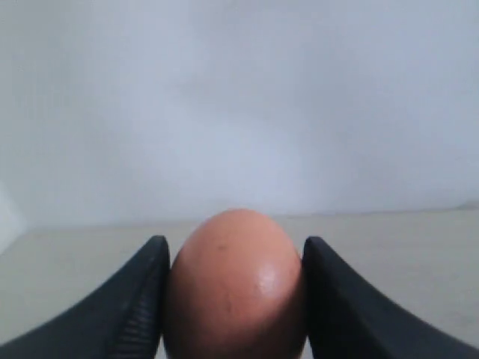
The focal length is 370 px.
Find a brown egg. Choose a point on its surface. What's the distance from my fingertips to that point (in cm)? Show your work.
Where the fingertips would meet: pixel (236, 262), depth ≈ 12.0 cm
Brown egg: pixel (235, 301), depth ≈ 8.6 cm
Forward = object depth - fingertip depth = 8.6 - 12.0 = -3.4 cm
Right of the fingertips ≈ 0.0 cm
Down from the fingertips ≈ 0.0 cm
Total distance = √(forward² + right² + down²) = √((-3.4)² + 0.0² + 0.0²) = 3.4 cm
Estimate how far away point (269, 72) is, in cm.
41.5
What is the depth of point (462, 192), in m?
0.413
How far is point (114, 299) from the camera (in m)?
0.080
